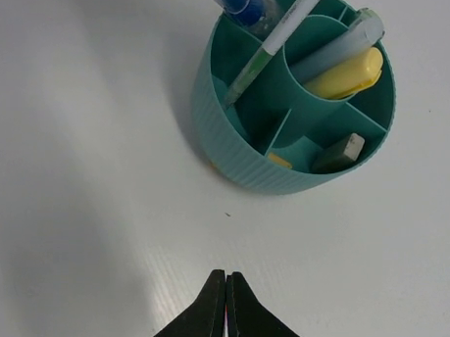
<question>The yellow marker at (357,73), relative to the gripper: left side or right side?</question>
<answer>right</answer>
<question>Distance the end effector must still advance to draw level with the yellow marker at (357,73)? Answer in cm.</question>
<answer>14.7 centimetres</answer>
